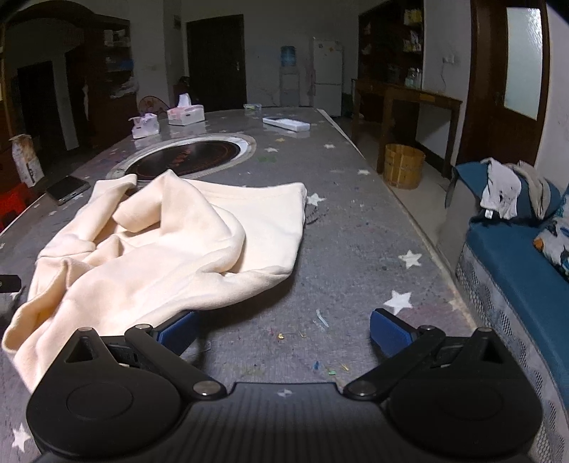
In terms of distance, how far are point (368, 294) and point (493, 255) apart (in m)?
0.820

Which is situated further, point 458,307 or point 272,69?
point 272,69

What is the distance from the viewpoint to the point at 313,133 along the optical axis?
1.886 ft

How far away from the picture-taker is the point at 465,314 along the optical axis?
0.545ft

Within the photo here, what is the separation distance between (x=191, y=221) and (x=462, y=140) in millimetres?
2410

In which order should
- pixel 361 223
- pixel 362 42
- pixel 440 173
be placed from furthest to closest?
pixel 362 42, pixel 440 173, pixel 361 223

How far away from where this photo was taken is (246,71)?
392.5 cm

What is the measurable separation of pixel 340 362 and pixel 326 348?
0.042ft

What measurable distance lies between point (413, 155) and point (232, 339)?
7.189 ft

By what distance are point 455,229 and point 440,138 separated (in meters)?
1.722

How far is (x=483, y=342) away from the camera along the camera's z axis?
2.63 inches

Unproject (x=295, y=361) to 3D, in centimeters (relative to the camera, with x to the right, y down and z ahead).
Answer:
(0.6, 6.8, 14.7)

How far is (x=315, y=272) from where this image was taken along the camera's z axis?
8.21 inches

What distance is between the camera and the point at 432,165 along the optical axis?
2330 millimetres

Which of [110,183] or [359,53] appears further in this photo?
[359,53]

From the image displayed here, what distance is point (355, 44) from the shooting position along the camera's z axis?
358.2cm

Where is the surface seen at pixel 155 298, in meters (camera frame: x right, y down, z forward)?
(-0.083, 0.033, 0.154)

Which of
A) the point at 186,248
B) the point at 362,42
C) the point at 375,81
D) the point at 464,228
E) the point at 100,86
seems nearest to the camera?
the point at 186,248

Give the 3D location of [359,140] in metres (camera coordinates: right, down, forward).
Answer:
(0.902, -1.284, 2.929)

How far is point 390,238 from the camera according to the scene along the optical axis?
0.244 metres

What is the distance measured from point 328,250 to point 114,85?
417.0 centimetres

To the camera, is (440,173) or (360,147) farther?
(360,147)

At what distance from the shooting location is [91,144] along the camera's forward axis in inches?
126.38
